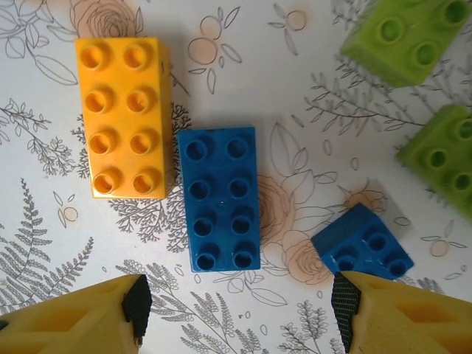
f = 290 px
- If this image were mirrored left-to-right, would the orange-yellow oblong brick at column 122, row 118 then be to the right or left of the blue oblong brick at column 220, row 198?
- right
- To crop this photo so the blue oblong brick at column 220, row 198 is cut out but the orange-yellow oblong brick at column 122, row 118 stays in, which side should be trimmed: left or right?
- right
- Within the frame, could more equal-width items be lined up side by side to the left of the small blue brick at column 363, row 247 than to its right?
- yes
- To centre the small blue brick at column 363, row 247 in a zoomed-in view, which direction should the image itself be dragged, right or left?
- left
